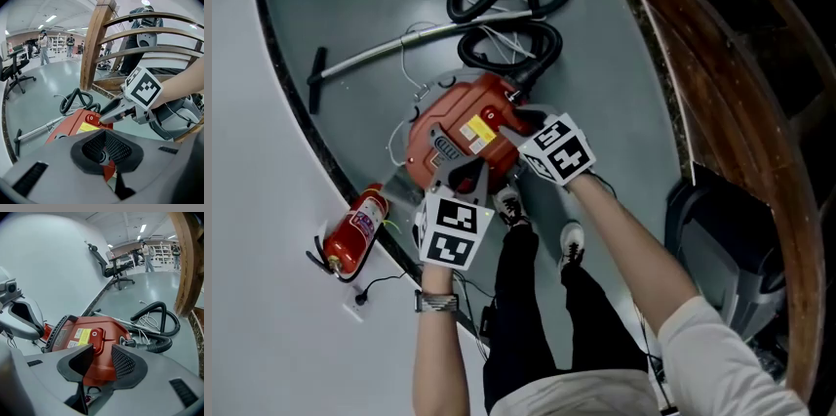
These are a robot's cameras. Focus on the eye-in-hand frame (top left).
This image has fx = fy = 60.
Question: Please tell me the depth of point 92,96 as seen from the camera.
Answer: About 91.4 cm

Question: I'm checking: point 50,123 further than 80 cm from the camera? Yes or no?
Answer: No

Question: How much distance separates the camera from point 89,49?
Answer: About 53.6 cm

